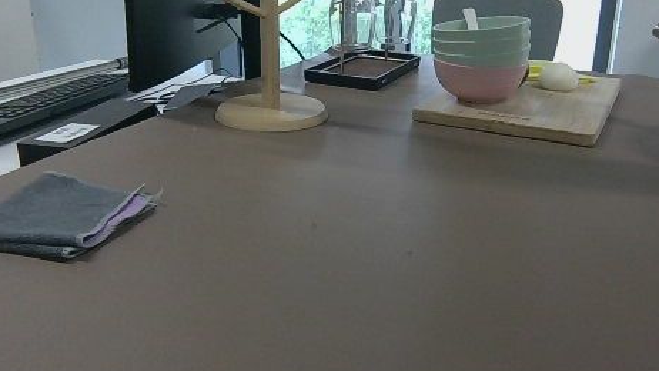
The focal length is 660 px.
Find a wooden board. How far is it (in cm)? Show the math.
Location: (547, 114)
Edges: (414, 112), (608, 112)
Apparent size = 608 − 414 = 194 px
Real size ≈ 26.1 cm
Depth = focal length × real size / apparent size = 660 × 26.1 / 194 = 88.8 cm
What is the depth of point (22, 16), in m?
2.039
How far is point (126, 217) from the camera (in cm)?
57.0
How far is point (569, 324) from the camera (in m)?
0.449
